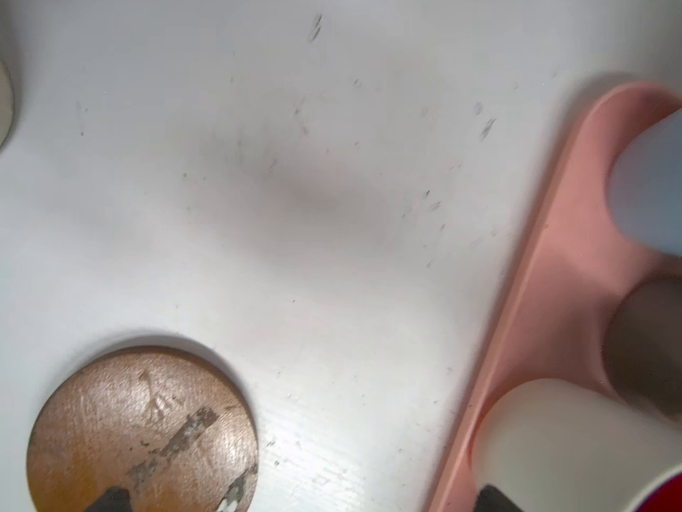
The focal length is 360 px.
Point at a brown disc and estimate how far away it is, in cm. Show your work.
Location: (146, 426)
Edge pixels: (46, 402), (246, 511)
Span in the image = sqrt((246 - 46)^2 + (511 - 402)^2) = 228 px
True span ≈ 11.0 cm
Depth = focal length * true span / span in the image = 360 * 11.0 / 228 = 17.4 cm
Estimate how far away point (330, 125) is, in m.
0.177
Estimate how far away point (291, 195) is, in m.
0.179
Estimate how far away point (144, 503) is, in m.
0.181
